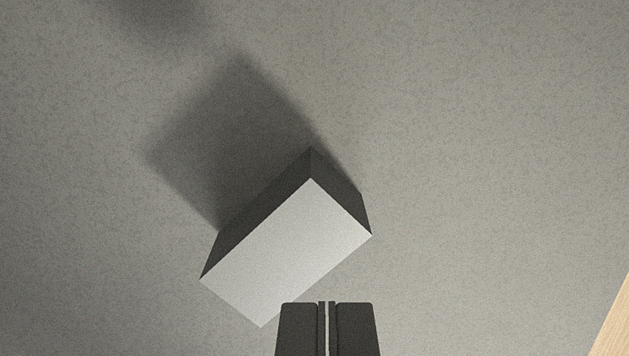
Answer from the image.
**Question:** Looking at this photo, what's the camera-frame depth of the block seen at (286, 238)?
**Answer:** Around 17.6 cm.

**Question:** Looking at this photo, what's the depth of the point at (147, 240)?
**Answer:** Around 22.4 cm.

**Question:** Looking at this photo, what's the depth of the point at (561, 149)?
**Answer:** Around 20.6 cm.

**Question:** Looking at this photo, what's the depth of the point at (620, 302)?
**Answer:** Around 100.8 cm.

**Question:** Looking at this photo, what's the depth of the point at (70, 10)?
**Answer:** Around 18.1 cm.

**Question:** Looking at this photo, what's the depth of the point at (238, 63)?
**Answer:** Around 19.0 cm.

